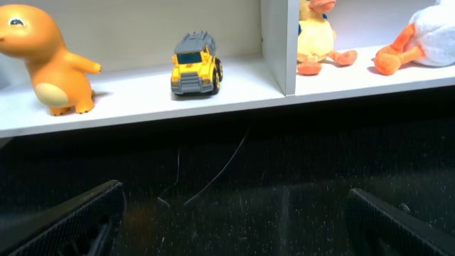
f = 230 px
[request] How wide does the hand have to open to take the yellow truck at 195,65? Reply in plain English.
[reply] Something like 7.2 cm.
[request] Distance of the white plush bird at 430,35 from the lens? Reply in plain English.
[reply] It's 28.4 cm away.
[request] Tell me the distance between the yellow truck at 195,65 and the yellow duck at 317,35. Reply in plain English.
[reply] Roughly 18.1 cm.
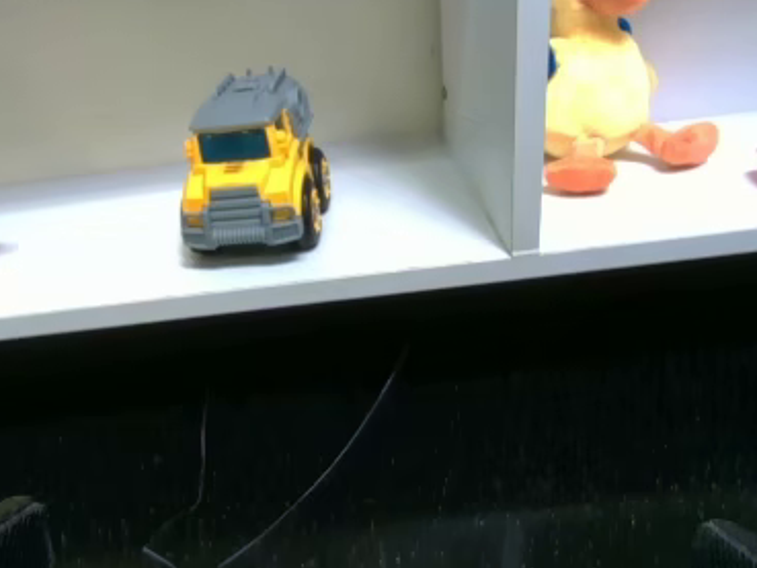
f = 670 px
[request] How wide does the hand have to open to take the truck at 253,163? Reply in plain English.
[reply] Something like 7.3 cm.
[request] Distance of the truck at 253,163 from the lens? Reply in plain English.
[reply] It's 31.4 cm away.
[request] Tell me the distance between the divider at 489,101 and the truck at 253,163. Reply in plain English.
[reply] Roughly 11.2 cm.
